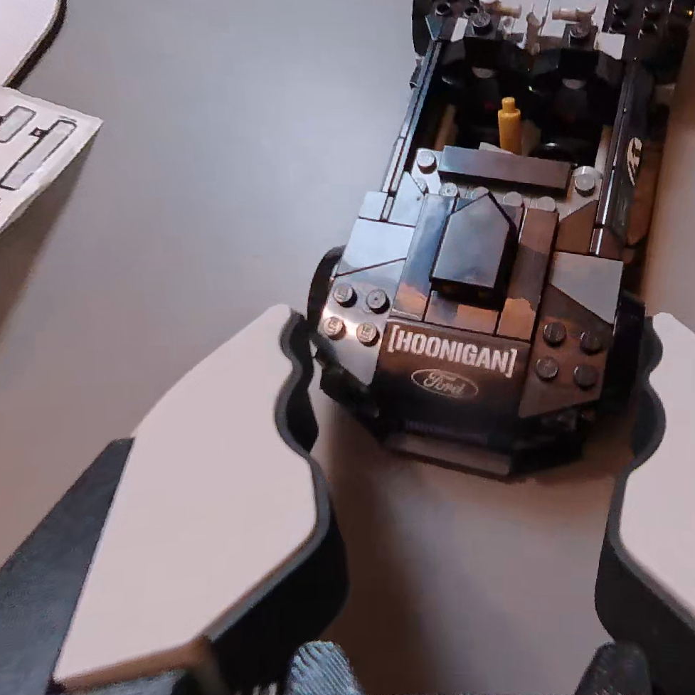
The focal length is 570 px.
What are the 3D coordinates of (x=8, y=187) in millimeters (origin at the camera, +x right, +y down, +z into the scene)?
(-97, -48, 202)

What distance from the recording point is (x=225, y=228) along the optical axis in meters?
0.19

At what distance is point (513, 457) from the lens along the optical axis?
130 millimetres

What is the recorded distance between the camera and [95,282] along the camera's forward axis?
195mm

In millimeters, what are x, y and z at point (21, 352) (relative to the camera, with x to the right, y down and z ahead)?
(-90, 2, 194)

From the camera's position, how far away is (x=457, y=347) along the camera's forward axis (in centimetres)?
12.1

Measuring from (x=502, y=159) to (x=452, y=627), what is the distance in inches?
4.42

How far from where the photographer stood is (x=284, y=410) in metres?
0.10

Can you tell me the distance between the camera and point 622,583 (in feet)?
0.21

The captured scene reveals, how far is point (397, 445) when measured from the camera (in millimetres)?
142

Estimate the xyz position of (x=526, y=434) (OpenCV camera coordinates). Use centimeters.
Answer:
(4.0, 2.0, 12.0)

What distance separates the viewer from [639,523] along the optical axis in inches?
2.65

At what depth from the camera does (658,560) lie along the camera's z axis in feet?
0.20
